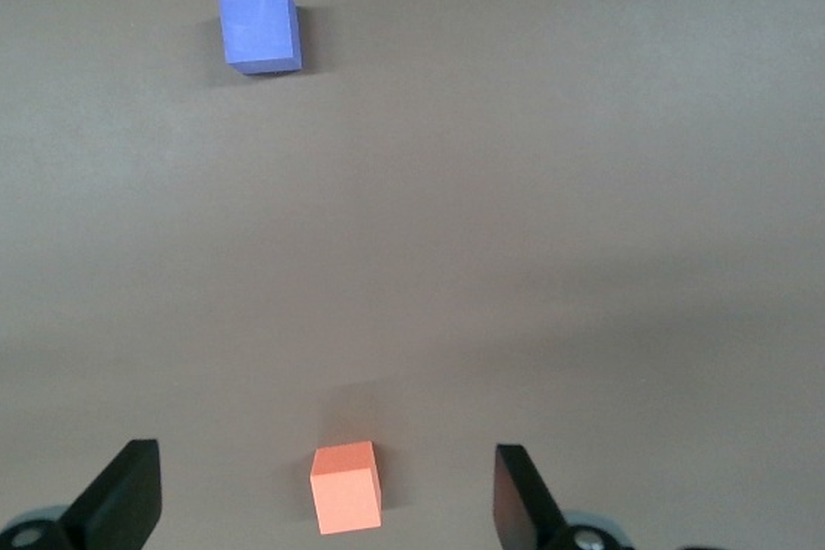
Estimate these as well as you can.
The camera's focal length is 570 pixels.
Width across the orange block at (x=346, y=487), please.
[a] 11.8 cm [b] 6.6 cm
[b]

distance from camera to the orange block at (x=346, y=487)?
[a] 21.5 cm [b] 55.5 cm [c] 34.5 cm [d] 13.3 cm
[b]

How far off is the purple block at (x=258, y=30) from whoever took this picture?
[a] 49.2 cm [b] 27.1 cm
[a]

